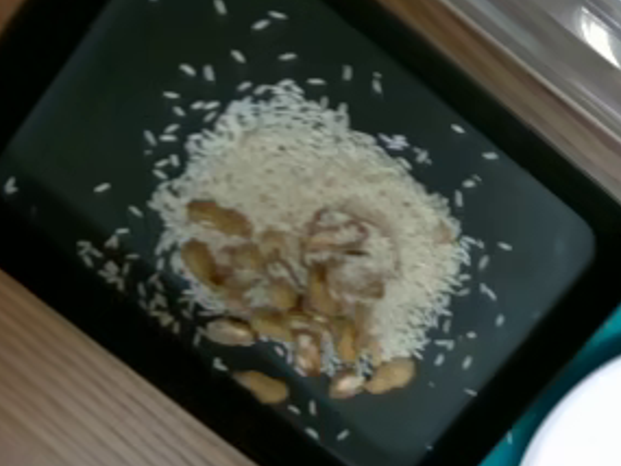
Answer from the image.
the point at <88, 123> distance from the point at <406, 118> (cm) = 14.7
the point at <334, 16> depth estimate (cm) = 32.6
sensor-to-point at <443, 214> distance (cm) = 32.7
